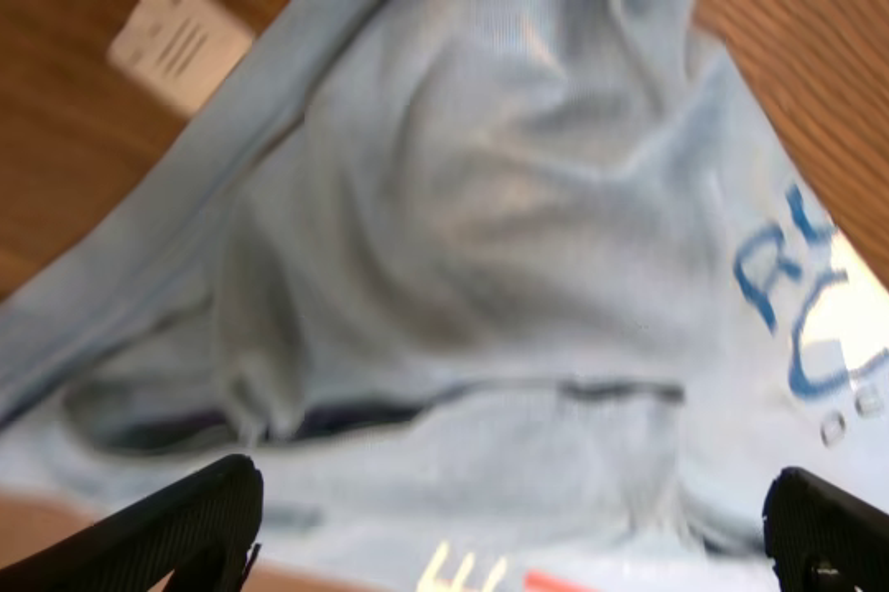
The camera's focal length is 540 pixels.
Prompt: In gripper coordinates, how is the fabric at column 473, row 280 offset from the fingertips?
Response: 14 mm left, 0 mm up, 89 mm forward

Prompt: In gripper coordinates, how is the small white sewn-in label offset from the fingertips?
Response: 84 mm left, 70 mm up, 77 mm forward

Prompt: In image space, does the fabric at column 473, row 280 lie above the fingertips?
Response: yes

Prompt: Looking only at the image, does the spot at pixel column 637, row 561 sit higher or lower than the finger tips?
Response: lower

